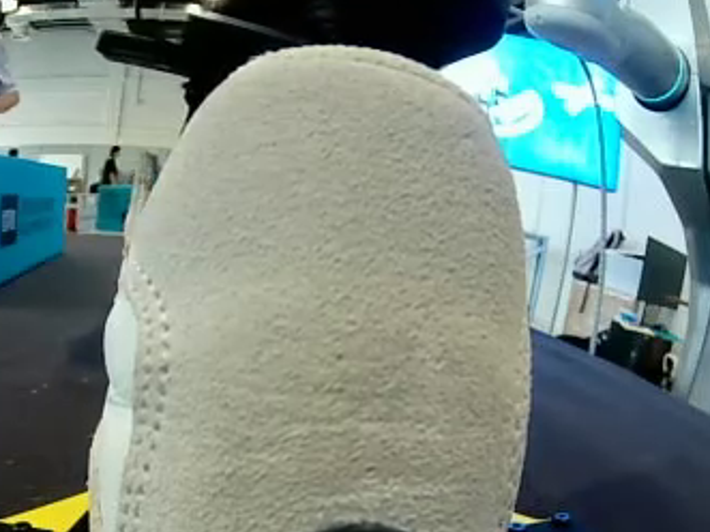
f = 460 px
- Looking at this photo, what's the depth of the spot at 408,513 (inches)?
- 1.8 in
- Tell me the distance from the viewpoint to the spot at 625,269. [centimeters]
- 260.0 cm
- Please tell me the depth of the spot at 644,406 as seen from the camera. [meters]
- 0.328 m
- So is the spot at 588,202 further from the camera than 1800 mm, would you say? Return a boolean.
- True
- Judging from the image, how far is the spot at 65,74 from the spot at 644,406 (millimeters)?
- 7204 mm
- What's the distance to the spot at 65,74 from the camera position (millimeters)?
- 5225 mm
